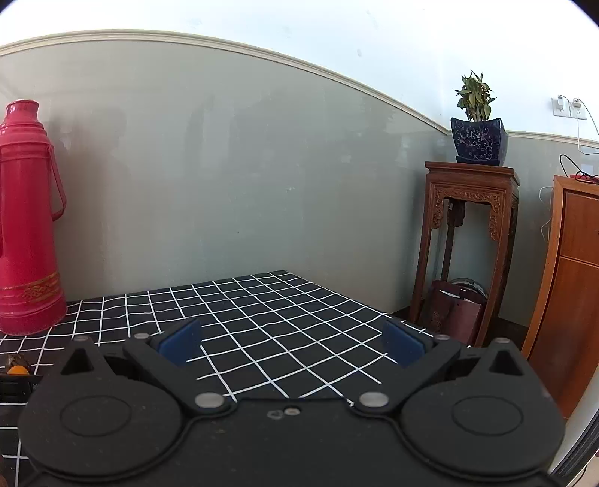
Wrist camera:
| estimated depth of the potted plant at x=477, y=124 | 66 cm. |
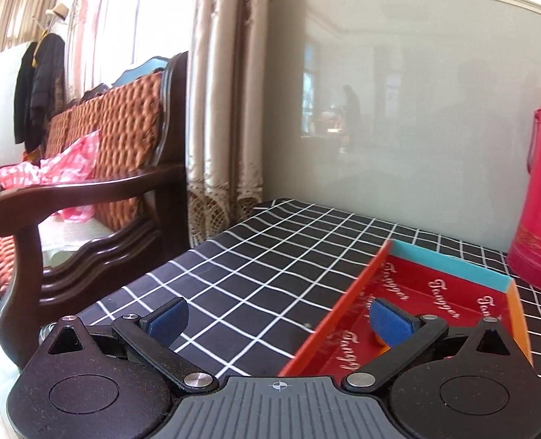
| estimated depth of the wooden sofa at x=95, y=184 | 47 cm. |
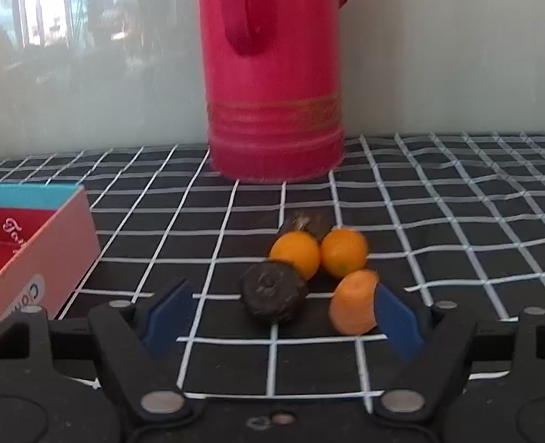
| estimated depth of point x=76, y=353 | 8 cm. |
